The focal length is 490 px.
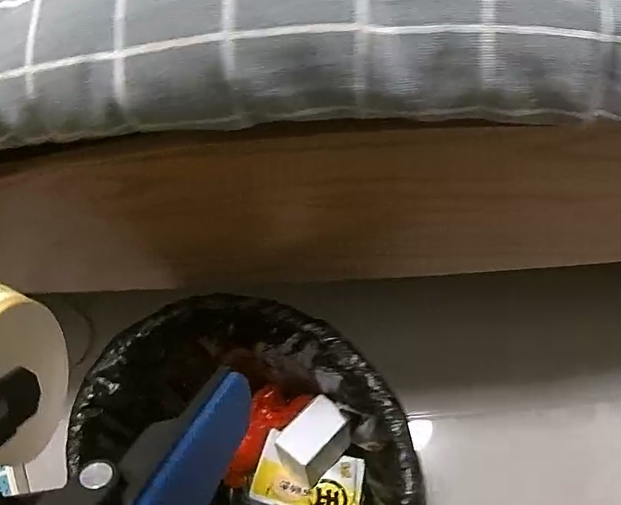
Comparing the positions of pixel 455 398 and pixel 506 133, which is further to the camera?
pixel 455 398

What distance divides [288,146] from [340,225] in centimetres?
8.1

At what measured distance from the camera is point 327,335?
0.349 metres

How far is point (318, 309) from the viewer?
638 mm

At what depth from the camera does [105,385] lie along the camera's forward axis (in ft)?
1.207

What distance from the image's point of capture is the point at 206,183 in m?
0.266

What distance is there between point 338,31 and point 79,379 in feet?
2.168

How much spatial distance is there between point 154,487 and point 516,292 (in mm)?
598

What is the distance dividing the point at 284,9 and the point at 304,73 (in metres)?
0.025

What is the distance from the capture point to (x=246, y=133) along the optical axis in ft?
0.761

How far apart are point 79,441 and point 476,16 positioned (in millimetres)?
396

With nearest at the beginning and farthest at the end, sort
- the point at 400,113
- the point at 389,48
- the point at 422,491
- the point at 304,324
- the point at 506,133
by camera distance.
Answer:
1. the point at 389,48
2. the point at 400,113
3. the point at 506,133
4. the point at 422,491
5. the point at 304,324

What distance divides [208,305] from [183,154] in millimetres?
158

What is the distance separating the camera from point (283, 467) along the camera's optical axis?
448 millimetres

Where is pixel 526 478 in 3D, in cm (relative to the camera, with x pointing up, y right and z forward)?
(-27.0, 23.8, 49.2)

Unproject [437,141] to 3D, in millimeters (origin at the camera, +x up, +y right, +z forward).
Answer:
(54, 60, 226)

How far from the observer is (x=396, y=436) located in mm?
309

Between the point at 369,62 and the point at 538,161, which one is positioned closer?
the point at 369,62

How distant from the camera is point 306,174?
0.256m

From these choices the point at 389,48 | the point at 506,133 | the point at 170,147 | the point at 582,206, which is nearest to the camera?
the point at 389,48

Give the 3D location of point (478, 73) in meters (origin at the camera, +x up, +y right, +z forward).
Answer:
(0.067, 0.060, 0.167)

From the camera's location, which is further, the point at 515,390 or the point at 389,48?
the point at 515,390

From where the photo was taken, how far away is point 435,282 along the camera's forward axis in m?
0.625
